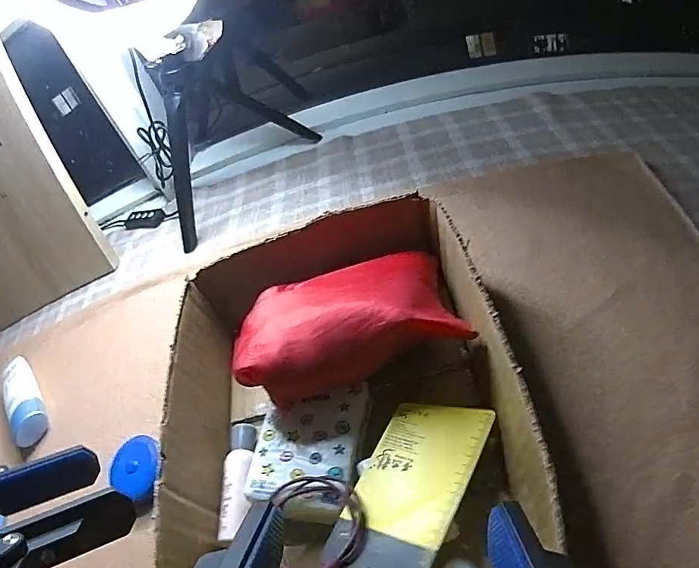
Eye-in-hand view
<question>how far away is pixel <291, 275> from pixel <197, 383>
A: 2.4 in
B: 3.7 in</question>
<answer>B: 3.7 in</answer>
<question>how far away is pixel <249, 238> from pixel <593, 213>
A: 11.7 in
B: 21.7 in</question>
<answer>A: 11.7 in</answer>
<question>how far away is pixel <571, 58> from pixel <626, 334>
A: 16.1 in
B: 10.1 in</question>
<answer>A: 16.1 in</answer>
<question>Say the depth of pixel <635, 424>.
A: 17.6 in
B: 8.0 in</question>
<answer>B: 8.0 in</answer>
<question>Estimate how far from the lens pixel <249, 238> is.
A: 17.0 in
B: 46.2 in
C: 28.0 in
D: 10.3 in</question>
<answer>A: 17.0 in</answer>
